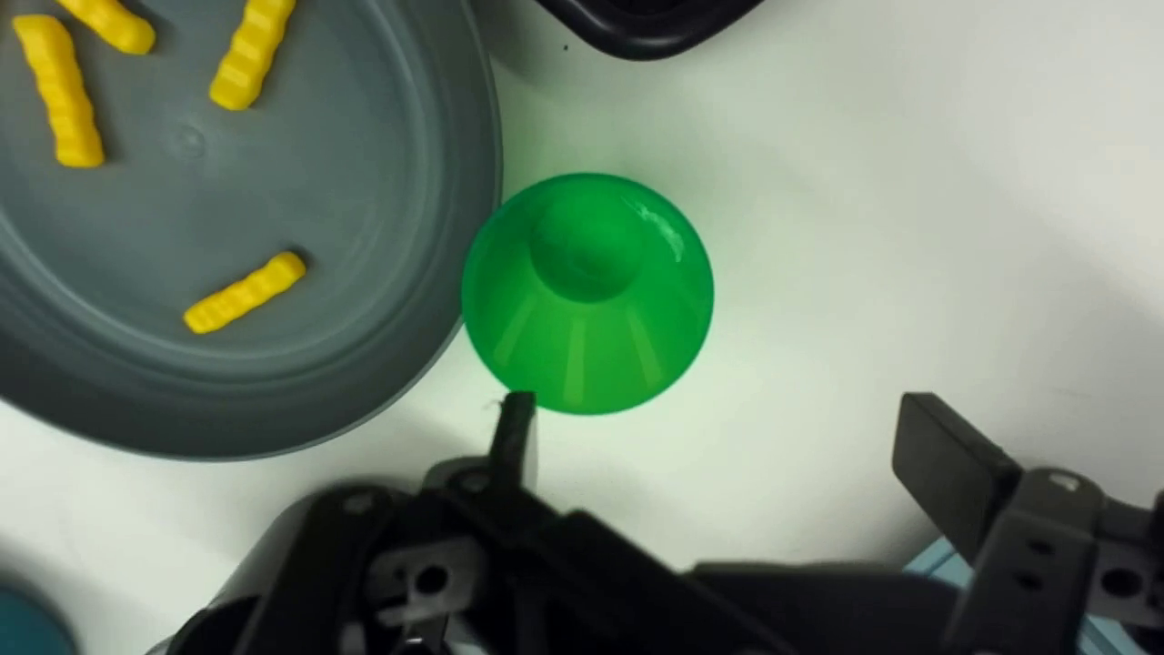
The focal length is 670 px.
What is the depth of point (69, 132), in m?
0.250
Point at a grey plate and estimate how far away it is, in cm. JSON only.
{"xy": [365, 208], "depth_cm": 27.0}
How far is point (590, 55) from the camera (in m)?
0.251
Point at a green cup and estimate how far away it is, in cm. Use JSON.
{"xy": [588, 365], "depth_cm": 23.1}
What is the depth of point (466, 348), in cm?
29.4
